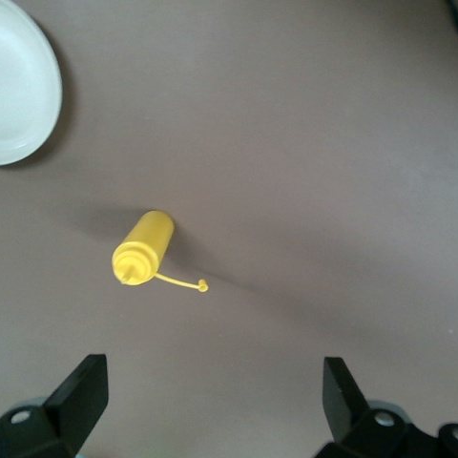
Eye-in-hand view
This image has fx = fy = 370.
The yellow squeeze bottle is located 9.1 in from the end effector's fingertips.
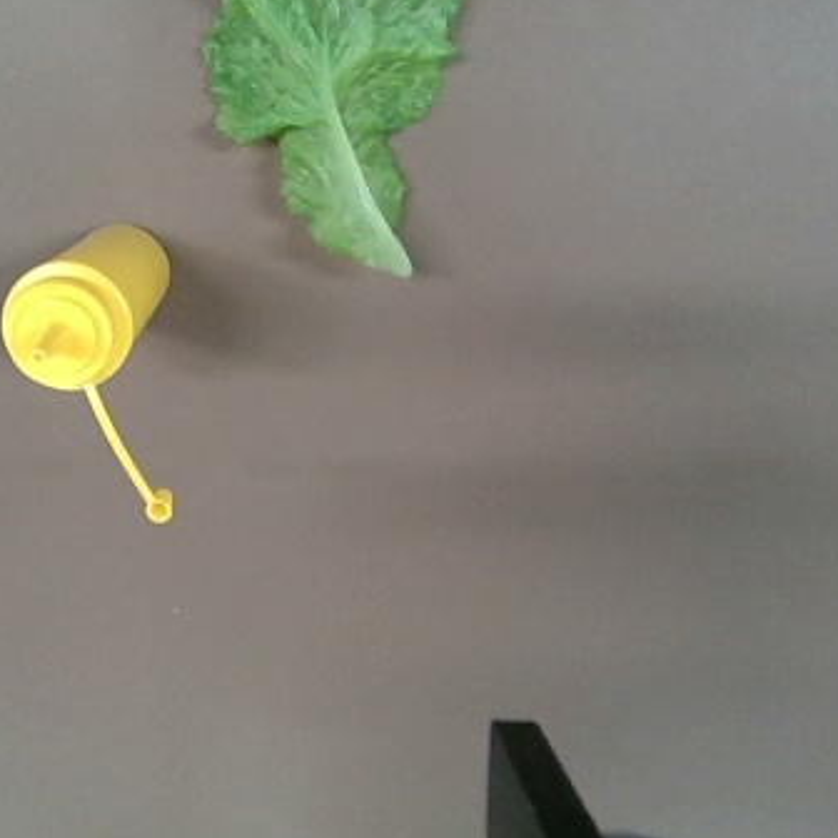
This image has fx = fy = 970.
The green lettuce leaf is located 13.6 in from the end effector's fingertips.
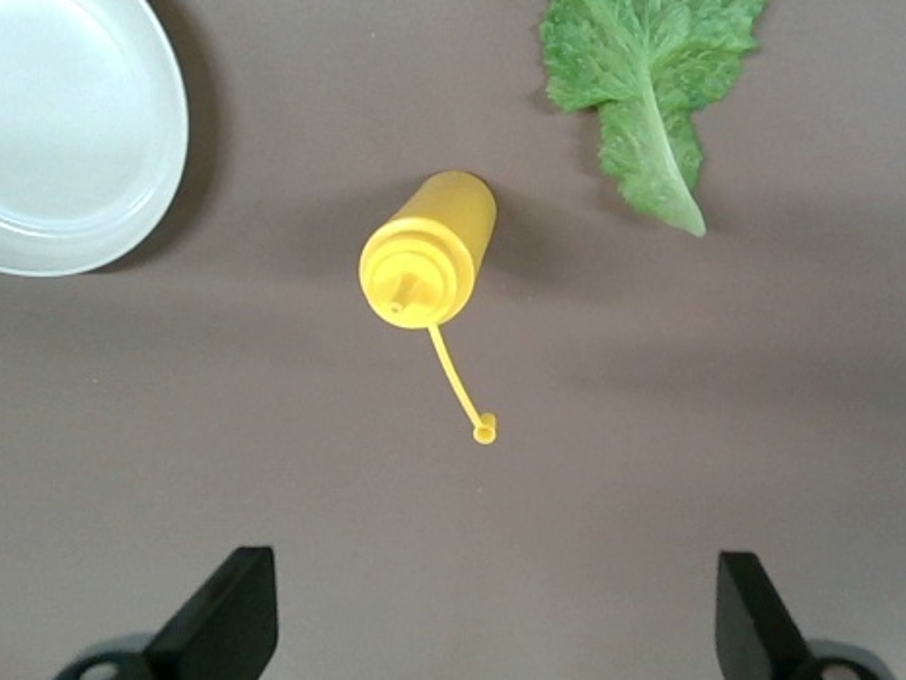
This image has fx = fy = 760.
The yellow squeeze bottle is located 6.3 in from the end effector's fingertips.
